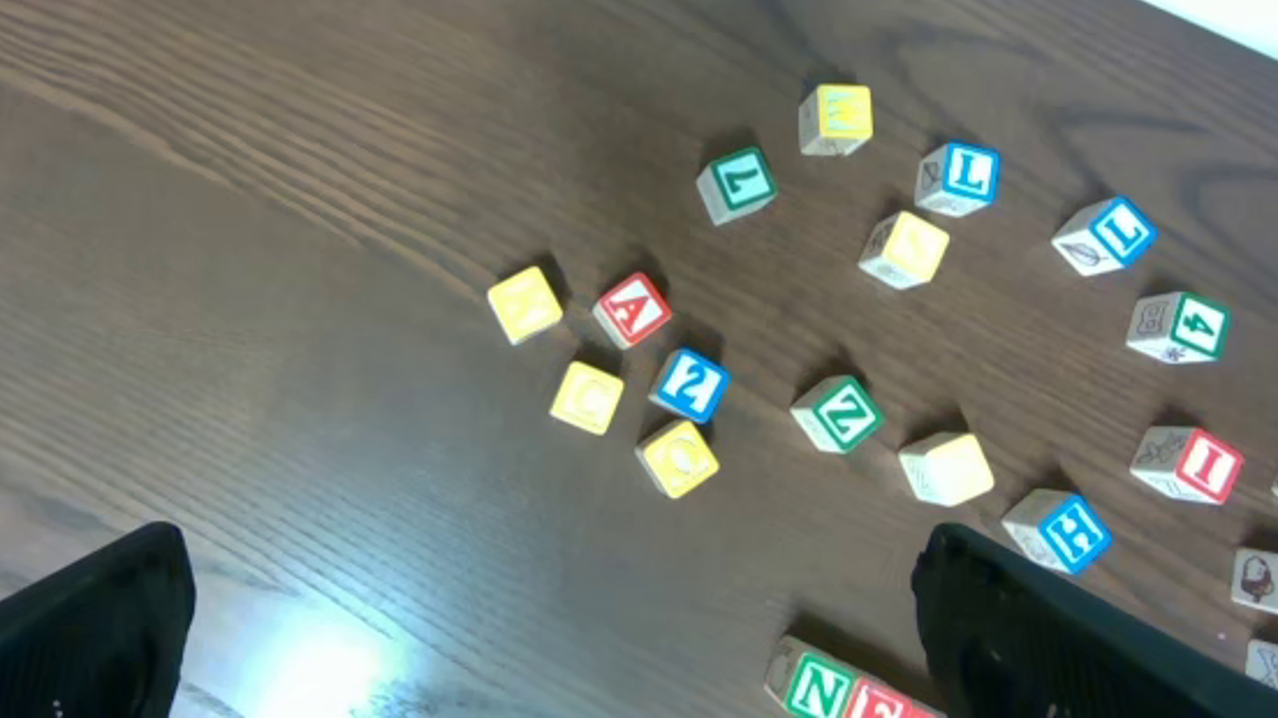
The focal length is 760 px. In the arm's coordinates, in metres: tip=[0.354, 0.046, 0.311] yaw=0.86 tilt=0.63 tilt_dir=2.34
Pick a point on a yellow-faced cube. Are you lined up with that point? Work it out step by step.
Yellow-faced cube: pixel (672, 452)
Spot straight below the gripper: (502, 465)
Offset right in the image ≈ 0.086 m
Offset up in the image ≈ 0.008 m
Image right, in the arm's axes = (cos(yaw), sin(yaw)) = (cos(0.86), sin(0.86)) = (0.652, 0.758)
Image up, in the arm's axes = (-sin(yaw), cos(yaw)) = (-0.758, 0.652)
Move = offset right × image right + offset up × image up = 0.086 × (0.652, 0.758) + 0.008 × (-0.758, 0.652) = (0.050, 0.070) m
Goal = tip + move = (0.354, 0.046) + (0.050, 0.070) = (0.404, 0.116) m
Distance to move = √(0.050² + 0.070²) = 0.086 m
Lined up (within 0.02 m)? 0.086 ≥ 0.02, so no
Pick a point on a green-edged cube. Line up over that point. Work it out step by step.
Green-edged cube: pixel (735, 184)
Spot straight below the gripper: (502, 465)
Offset right in the image ≈ 0.122 m
Offset up in the image ≈ 0.151 m
Image right, in the arm's axes = (cos(yaw), sin(yaw)) = (cos(0.86), sin(0.86)) = (0.652, 0.758)
Image up, in the arm's axes = (-sin(yaw), cos(yaw)) = (-0.758, 0.652)
Move = offset right × image right + offset up × image up = 0.122 × (0.652, 0.758) + 0.151 × (-0.758, 0.652) = (-0.035, 0.191) m
Goal = tip + move = (0.354, 0.046) + (-0.035, 0.191) = (0.319, 0.237) m
Distance to move = √((-0.035)² + 0.191²) = 0.194 m
Lined up before moving (within 0.02 m)? 0.194 ≥ 0.02, so no
